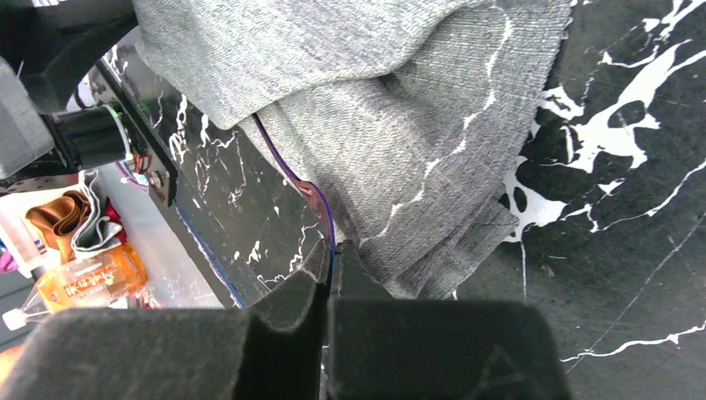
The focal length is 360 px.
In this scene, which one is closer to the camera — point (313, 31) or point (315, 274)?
point (315, 274)

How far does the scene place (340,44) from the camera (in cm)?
13.5

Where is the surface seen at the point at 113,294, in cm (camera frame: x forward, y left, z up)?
(65.1, 43.7, -16.5)

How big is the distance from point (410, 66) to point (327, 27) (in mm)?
35

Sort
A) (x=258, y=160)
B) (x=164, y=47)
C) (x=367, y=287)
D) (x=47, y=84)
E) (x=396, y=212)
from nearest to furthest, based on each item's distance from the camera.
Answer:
(x=367, y=287), (x=396, y=212), (x=47, y=84), (x=164, y=47), (x=258, y=160)

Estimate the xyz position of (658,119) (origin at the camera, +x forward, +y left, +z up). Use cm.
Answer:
(10.0, -8.5, 2.3)

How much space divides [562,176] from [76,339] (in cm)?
13.4

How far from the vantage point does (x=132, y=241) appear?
65.8 cm

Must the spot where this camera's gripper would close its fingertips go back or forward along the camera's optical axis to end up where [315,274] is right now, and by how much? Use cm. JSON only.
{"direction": "back", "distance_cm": 4.8}

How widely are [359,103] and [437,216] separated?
5.0 centimetres

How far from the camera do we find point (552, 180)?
12.5 centimetres

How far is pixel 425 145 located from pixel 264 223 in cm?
18.5

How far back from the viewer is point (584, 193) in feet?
0.39

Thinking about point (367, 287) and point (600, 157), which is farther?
point (600, 157)

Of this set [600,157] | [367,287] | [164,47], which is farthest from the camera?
[164,47]

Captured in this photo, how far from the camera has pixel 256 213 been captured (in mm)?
282

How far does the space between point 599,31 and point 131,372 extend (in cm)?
13.0

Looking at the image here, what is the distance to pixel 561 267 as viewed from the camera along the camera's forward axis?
134mm

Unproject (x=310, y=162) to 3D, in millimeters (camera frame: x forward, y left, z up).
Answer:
(168, 20, 19)

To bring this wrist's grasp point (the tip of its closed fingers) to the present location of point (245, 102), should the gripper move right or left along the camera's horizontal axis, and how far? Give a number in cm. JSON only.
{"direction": "left", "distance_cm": 4.4}

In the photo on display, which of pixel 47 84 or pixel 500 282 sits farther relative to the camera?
pixel 47 84

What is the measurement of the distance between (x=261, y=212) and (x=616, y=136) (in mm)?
226

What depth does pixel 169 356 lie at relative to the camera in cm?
3.1

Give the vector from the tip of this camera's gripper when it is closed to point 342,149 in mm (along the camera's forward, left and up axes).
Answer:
(-3, -3, 39)

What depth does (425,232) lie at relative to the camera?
13.5cm

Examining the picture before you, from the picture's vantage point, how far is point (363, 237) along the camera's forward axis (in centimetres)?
15.2

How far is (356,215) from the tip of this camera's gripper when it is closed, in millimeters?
16
